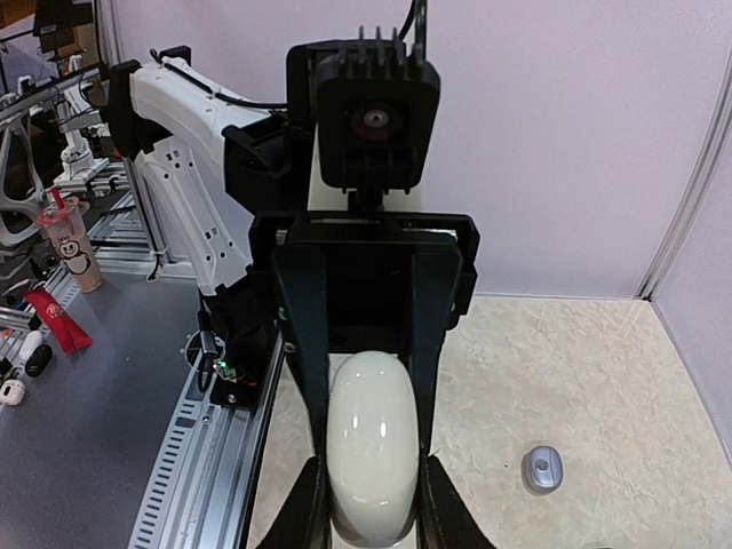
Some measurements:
sideways and up-down TCP shift to the case seen at (x=373, y=452): 0 mm to the right, 17 mm up
the case seen at (x=373, y=452) depth from viewpoint: 81 mm
